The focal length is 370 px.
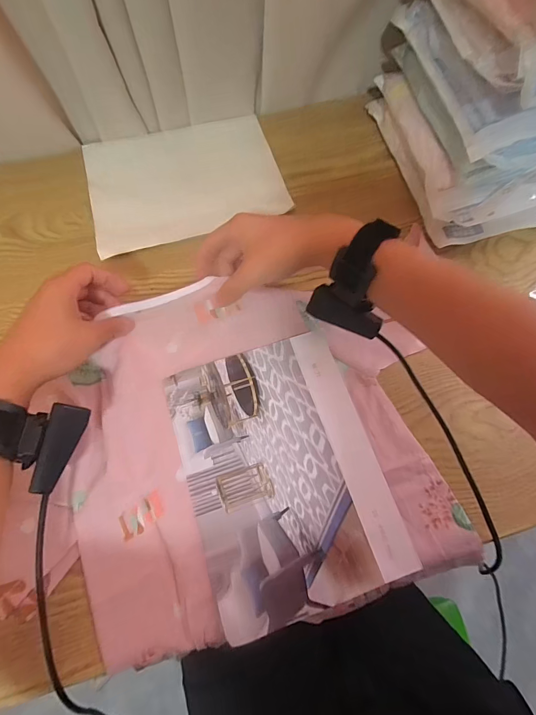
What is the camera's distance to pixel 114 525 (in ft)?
1.071

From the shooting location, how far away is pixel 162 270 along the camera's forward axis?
0.440 metres

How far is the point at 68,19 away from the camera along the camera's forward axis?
1.193ft

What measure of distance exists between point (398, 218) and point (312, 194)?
114mm

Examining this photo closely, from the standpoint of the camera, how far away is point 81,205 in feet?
1.561

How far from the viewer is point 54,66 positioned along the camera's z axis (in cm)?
41.6

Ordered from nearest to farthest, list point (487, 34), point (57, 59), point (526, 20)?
point (526, 20)
point (487, 34)
point (57, 59)

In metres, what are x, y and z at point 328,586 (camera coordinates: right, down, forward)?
(0.052, 0.198, 0.316)

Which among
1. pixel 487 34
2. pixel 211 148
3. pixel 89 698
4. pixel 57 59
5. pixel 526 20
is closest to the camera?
pixel 526 20

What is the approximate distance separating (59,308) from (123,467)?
151mm

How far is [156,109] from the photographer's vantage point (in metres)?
0.495

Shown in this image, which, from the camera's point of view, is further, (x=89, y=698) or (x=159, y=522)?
(x=89, y=698)

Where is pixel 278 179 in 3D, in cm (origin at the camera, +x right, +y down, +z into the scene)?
(1.4, -23.8, 48.9)

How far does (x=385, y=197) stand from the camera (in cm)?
47.1

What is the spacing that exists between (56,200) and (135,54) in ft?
0.664

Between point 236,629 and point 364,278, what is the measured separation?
305 millimetres

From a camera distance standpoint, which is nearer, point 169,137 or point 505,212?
point 505,212

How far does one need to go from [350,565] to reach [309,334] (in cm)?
22.4

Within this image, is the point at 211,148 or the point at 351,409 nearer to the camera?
the point at 351,409

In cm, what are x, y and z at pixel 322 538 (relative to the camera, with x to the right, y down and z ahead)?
(4.9, 16.4, 33.2)

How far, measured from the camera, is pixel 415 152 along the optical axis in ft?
1.456

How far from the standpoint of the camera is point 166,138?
52.4 centimetres

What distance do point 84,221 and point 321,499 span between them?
435mm
